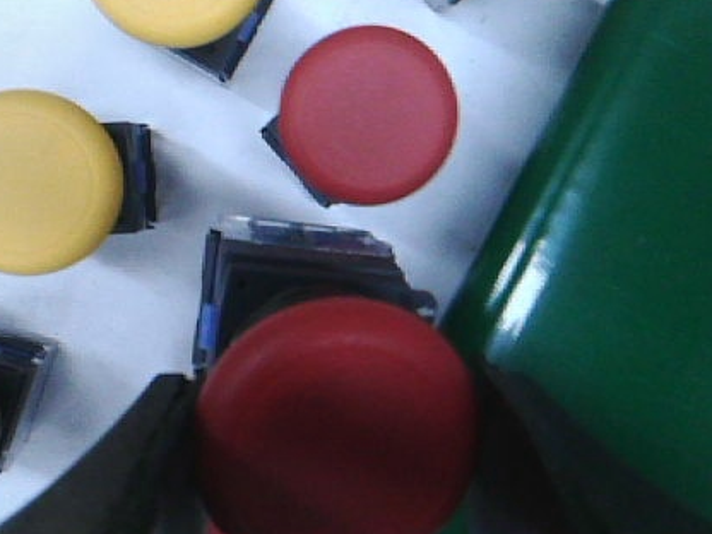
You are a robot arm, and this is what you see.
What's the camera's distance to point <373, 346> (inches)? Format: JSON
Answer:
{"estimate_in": 4.4}
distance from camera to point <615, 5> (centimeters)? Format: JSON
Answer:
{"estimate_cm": 19.1}
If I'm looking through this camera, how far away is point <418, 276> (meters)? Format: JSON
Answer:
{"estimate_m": 0.257}
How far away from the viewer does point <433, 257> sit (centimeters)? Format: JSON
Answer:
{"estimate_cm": 25.7}
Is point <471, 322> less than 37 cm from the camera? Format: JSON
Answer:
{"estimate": true}
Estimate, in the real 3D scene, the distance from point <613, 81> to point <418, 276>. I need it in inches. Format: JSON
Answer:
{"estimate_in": 3.6}
